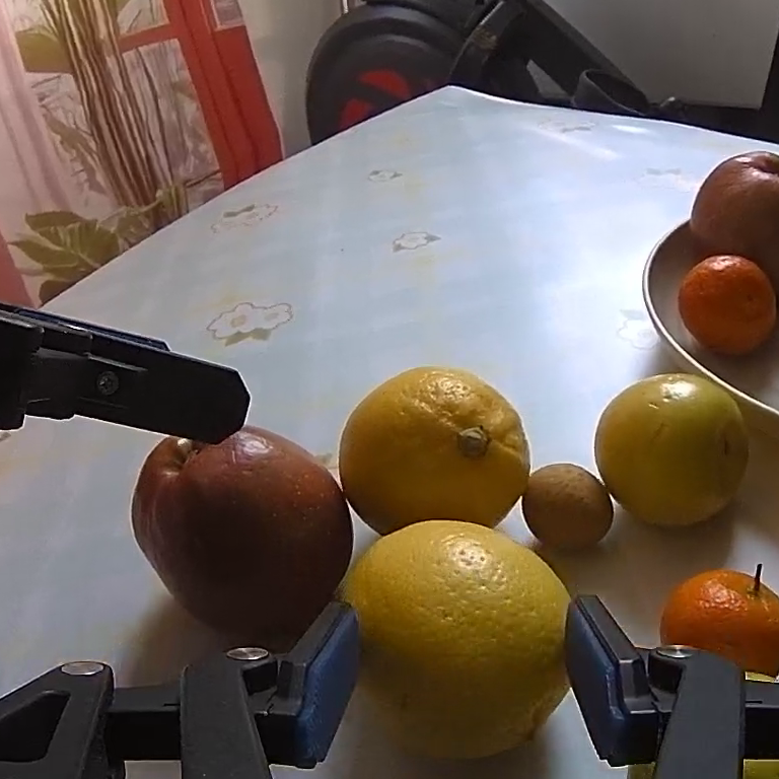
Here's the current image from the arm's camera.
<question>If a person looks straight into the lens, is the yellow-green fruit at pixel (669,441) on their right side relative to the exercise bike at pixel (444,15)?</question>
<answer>no</answer>
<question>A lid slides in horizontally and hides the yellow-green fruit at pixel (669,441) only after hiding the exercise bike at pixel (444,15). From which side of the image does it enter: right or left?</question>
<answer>left</answer>
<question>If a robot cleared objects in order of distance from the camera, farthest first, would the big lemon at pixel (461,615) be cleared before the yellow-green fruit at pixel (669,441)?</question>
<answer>no</answer>
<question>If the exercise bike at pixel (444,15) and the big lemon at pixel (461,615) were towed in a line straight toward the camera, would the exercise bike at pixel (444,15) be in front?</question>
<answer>no</answer>
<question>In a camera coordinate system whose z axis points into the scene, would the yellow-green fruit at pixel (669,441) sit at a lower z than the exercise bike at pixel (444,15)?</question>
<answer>yes</answer>
